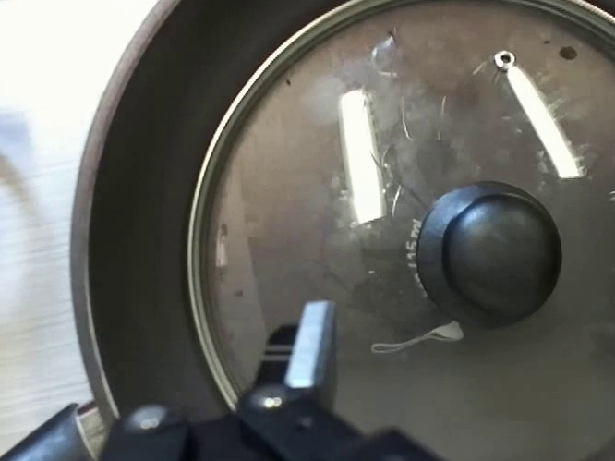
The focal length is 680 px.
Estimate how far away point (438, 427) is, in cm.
30.7
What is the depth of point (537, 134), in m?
0.31
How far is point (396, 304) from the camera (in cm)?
30.6
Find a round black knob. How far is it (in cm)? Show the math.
Position in the image: (490, 249)
Edges: (488, 182), (488, 326)
Size in the image = 326 - 182 = 144 px
Physical size ≈ 5.7 cm
Distance = focal length * physical size / size in the image = 680 * 5.7 / 144 = 26.9 cm
